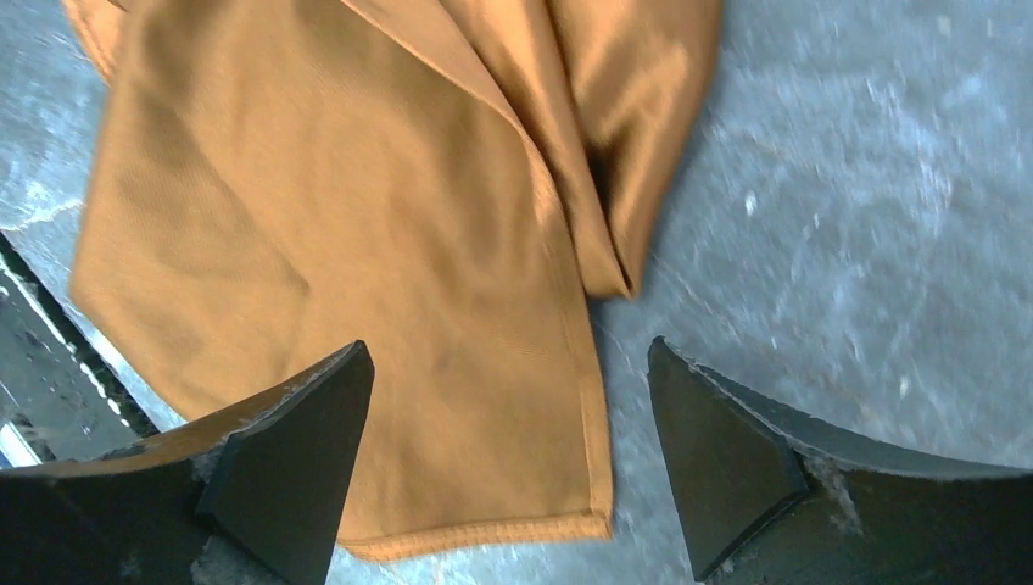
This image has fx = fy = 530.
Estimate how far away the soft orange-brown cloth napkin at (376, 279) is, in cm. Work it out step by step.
True size ≈ 18.7 cm
Endpoints: (72, 279), (640, 279)
Apparent size = 640 - 72 = 568 px
Distance from the camera = focal length * true size / apparent size = 530 * 18.7 / 568 = 17.4 cm
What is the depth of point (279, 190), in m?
0.176
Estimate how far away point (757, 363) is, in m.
0.169
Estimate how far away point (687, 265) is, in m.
0.172
